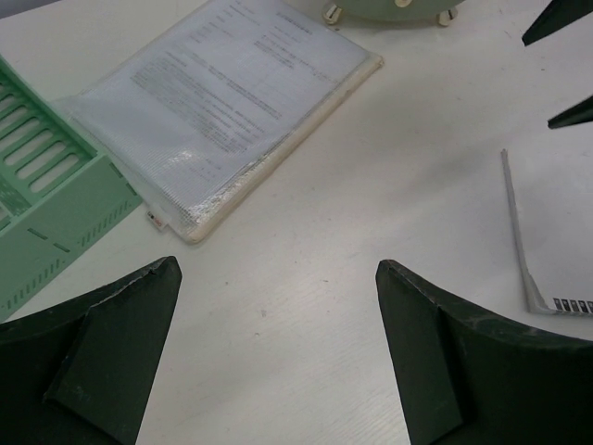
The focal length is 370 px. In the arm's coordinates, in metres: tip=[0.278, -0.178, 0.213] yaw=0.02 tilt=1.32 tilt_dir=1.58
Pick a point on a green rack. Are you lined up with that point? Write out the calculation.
Green rack: pixel (65, 194)
Where the gripper would land if lowered straight down: (275, 337)
Offset right in the picture ≈ -0.170 m
Offset up in the picture ≈ 0.096 m
Picture right, in the arm's axes = (cos(yaw), sin(yaw)) = (cos(0.02), sin(0.02)) = (1.000, 0.020)
Picture up, in the arm's axes = (-sin(yaw), cos(yaw)) = (-0.020, 1.000)
Move = offset right × picture right + offset up × picture up = -0.170 × (1.000, 0.020) + 0.096 × (-0.020, 1.000) = (-0.172, 0.093) m
Goal = tip + move = (0.278, -0.178) + (-0.172, 0.093) = (0.106, -0.085) m
Length of the move = √((-0.172)² + 0.093²) = 0.196 m
Lined up (within 0.02 m)? 0.196 ≥ 0.02, so no
